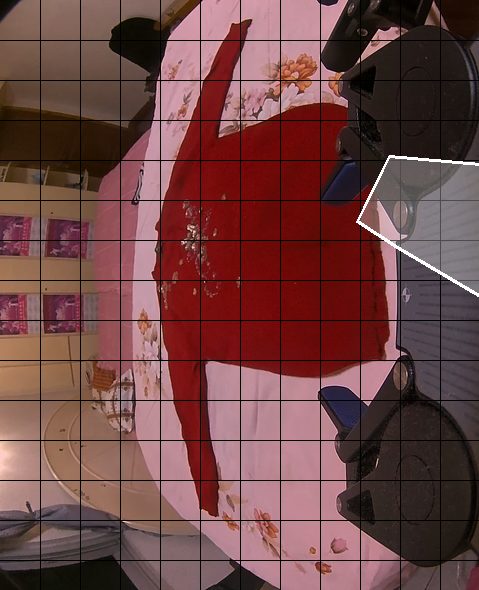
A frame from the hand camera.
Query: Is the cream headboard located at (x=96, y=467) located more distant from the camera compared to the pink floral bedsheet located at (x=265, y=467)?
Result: yes
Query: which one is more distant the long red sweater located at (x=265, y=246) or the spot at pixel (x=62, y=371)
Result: spot at pixel (x=62, y=371)
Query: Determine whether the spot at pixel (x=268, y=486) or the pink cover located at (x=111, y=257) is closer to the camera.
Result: spot at pixel (x=268, y=486)
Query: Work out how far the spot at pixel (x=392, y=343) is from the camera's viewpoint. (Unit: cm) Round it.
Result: 28
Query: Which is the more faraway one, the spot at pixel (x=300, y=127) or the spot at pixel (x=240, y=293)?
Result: spot at pixel (x=240, y=293)
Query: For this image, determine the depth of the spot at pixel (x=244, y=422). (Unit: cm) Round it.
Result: 44
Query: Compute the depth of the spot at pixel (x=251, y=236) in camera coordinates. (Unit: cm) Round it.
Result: 43
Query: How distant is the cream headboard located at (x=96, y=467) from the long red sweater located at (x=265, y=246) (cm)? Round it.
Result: 159
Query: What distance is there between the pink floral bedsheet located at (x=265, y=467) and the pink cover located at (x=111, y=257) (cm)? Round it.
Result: 165
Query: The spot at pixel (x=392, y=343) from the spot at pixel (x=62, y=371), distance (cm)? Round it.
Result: 294
